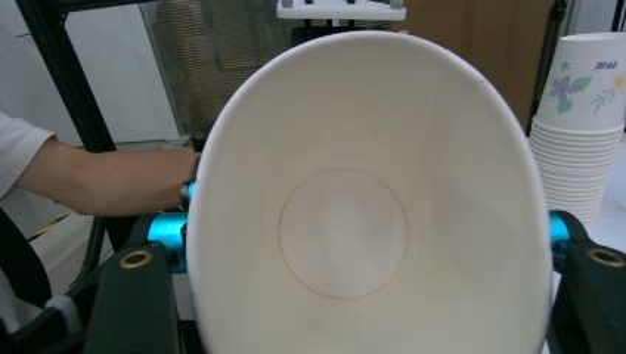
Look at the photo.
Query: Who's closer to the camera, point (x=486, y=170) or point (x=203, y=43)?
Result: point (x=486, y=170)
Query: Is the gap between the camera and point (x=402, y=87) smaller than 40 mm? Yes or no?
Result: no
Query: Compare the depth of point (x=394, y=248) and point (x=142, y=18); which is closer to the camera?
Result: point (x=394, y=248)
